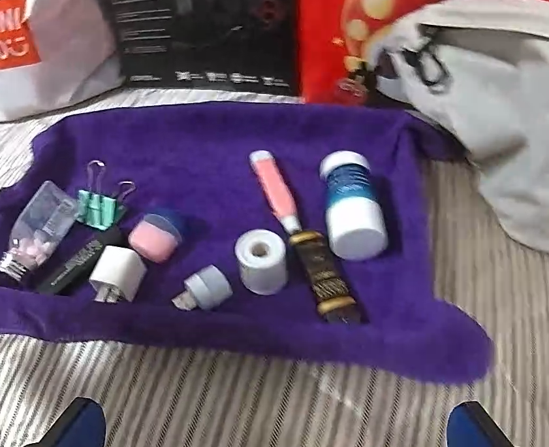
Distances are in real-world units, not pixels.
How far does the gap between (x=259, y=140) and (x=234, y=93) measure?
109 mm

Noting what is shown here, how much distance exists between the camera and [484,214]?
0.301m

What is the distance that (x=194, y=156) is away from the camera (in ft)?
1.154

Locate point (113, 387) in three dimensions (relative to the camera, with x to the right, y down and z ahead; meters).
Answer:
(-0.103, 0.101, 0.224)

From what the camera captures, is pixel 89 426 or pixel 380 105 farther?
pixel 380 105

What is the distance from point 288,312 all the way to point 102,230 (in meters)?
0.157

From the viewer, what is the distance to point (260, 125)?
13.67 inches

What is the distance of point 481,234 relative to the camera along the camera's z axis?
288 mm

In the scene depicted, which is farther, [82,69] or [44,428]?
[82,69]

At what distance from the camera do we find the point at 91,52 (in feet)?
1.324

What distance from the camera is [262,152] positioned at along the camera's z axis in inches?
13.06

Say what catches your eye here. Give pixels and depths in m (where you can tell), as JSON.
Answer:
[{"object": "white roll", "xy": [263, 251], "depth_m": 0.252}, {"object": "purple towel", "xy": [204, 136], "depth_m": 0.356}, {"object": "blue-white bottle", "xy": [353, 205], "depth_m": 0.257}, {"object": "white charger", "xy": [118, 272], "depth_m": 0.245}, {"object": "small round plug", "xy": [209, 288], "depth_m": 0.243}, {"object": "clear pill bottle", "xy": [34, 228]}]

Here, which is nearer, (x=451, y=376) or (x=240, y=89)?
(x=451, y=376)

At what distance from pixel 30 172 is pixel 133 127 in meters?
0.106

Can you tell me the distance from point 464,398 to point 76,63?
49.0cm

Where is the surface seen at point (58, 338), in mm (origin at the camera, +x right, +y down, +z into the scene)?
(-151, 75, 242)

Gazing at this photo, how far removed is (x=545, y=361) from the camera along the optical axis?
21.5cm

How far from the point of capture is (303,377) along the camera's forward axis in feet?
0.735
